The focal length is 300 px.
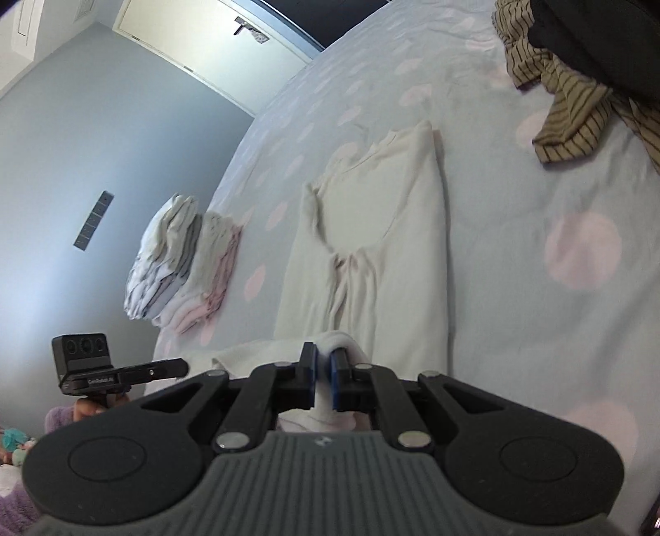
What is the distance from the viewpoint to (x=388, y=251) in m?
0.34

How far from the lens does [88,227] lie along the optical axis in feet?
5.06

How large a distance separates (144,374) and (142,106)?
2.57 meters

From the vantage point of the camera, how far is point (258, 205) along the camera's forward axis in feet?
2.44

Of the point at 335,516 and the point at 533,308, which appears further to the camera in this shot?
the point at 533,308

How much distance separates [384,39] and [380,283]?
2.791ft

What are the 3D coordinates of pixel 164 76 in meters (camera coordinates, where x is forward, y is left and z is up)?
(2.057, 1.450, 1.829)

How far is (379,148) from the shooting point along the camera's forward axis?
454mm

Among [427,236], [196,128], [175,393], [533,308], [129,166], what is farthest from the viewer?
[196,128]

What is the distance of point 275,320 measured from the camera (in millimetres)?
452

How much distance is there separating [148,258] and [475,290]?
1.822 ft

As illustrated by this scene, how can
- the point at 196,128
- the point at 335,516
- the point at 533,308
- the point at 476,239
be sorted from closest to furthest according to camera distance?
the point at 335,516, the point at 533,308, the point at 476,239, the point at 196,128

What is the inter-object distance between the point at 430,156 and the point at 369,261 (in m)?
0.16

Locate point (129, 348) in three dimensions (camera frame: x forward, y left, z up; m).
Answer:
(1.612, 1.218, -0.434)

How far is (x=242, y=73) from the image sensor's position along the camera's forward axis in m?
2.27

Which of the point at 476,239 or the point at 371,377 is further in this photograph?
the point at 476,239

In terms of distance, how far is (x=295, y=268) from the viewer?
464mm

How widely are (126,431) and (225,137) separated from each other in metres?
2.85

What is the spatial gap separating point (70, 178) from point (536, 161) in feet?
7.72

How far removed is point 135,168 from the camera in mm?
1822

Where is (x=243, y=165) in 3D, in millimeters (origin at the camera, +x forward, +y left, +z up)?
(1132, 319, 446)

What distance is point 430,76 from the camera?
0.44 metres

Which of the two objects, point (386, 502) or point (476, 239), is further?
point (476, 239)
